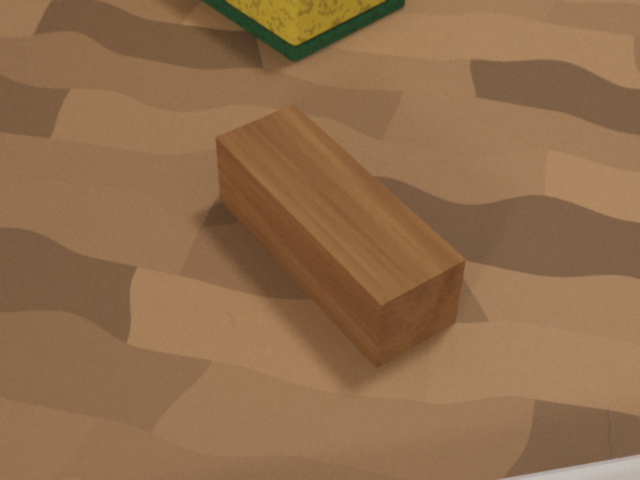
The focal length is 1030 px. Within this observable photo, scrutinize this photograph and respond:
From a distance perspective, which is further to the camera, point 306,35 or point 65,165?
point 306,35

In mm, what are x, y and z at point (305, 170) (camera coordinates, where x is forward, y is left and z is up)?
(283, 4, 19)

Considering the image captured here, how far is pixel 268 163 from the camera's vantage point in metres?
0.285

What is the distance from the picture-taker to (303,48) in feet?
1.176

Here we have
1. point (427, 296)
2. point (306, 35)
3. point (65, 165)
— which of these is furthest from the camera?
point (306, 35)

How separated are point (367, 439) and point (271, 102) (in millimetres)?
137

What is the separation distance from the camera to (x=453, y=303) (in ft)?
0.887

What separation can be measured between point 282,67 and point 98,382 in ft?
0.472

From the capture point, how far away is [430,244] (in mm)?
264

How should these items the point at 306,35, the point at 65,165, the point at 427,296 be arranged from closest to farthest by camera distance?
the point at 427,296 < the point at 65,165 < the point at 306,35

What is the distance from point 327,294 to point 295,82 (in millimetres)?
106

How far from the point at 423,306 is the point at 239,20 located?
6.21 inches

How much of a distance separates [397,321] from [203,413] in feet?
0.176

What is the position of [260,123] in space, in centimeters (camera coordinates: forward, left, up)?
(29.8, 1.7, 3.4)

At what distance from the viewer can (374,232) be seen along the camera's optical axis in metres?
0.267

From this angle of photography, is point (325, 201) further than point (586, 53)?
No

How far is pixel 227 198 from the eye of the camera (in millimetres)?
305

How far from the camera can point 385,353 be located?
265mm

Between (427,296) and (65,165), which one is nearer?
(427,296)

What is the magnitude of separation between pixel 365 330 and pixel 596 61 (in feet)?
0.523

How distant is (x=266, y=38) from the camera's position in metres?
0.365

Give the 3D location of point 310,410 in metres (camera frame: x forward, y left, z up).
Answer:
(0.257, 0.002, -0.043)

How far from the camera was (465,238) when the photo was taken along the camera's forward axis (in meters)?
0.301
